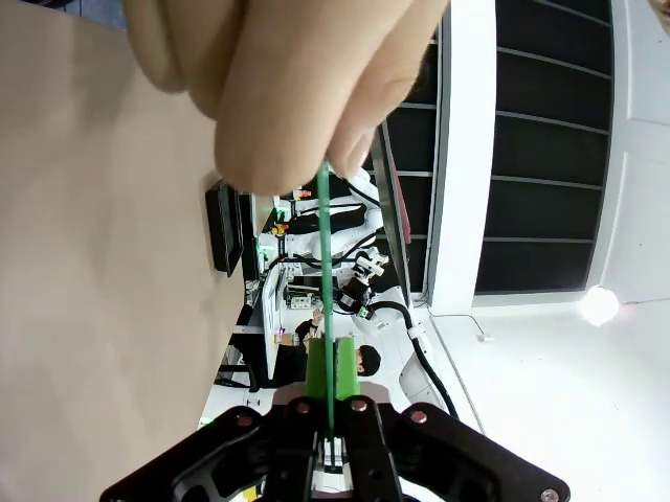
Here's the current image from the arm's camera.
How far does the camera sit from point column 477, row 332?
Roughly 485.2 cm
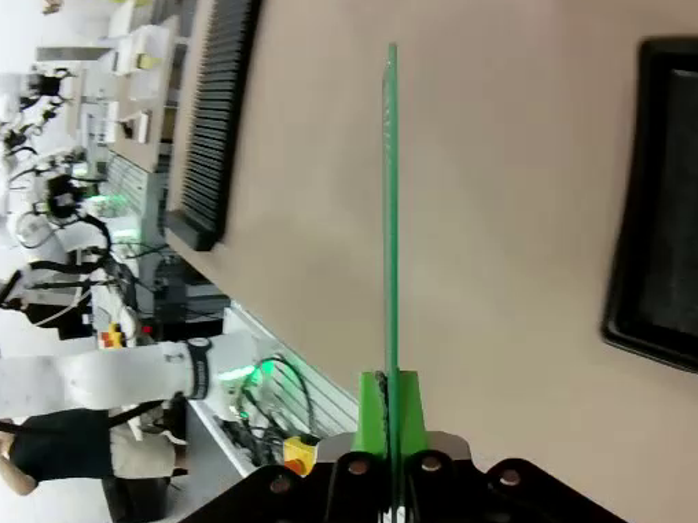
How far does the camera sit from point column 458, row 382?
Roughly 40.2 cm
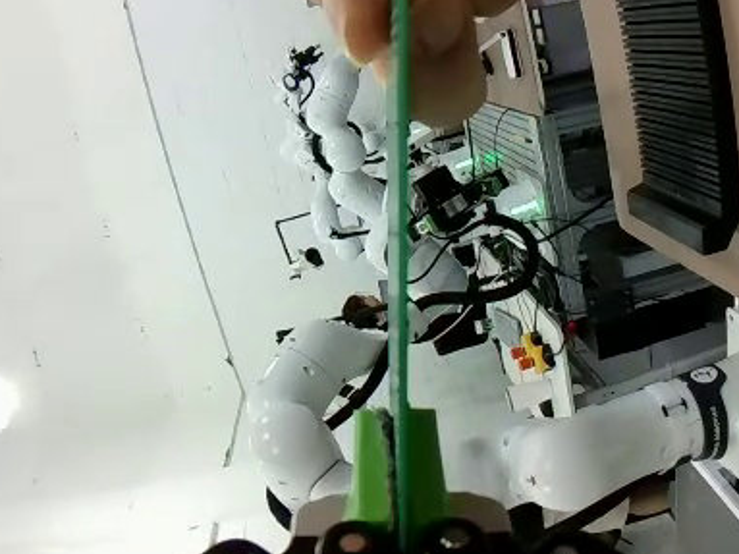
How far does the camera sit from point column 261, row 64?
Roughly 455.0 cm
